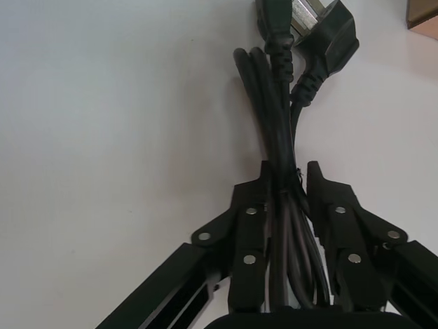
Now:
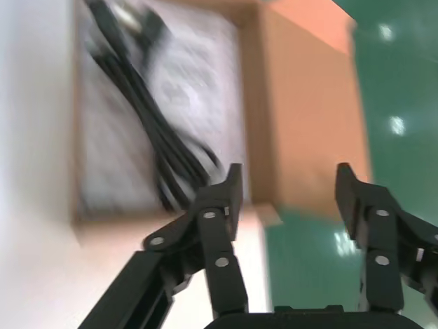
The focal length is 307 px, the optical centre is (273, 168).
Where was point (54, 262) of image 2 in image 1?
[389, 56]
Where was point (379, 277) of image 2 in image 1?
on the gripper
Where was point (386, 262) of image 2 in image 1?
on the gripper
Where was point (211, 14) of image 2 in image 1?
out of view
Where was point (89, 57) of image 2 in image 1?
out of view
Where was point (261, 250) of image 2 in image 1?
out of view
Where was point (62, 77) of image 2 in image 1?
out of view
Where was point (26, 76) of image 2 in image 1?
out of view
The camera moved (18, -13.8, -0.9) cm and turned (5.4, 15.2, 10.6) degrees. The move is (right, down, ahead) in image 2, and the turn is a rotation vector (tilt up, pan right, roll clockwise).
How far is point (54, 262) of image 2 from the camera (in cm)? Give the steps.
In image 1: (389, 56)
Lens distortion: small
With the camera's turn undone = (389, 56) rotated by (-5.4, -15.2, -10.6) degrees = (283, 82)
Parallax in x = 283 - 54 = 229 px
Pixels from centre = 283 - 273 = 10 px
Depth = (focal length * move right - pixels from centre * move ahead) / parallax = (307 * 18 - 10 * (-0.9)) / 229 = (5526 - (-9)) / 229 = 5535 / 229 = 24.2 cm
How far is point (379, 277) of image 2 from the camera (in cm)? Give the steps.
In image 1: it moves with the camera, so can't triangulate
Depth by eye ~ 8.5 cm
